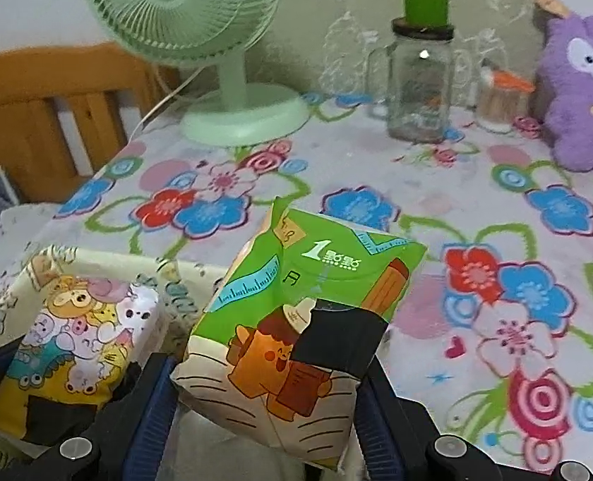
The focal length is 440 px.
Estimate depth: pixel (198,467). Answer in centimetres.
16.0 centimetres
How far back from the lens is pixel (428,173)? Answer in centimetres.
44.8 centimetres
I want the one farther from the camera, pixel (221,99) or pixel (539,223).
Pixel (221,99)
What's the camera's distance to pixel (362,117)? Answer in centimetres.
55.9 centimetres
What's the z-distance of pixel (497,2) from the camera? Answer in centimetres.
48.2 centimetres
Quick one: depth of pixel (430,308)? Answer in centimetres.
30.8 centimetres
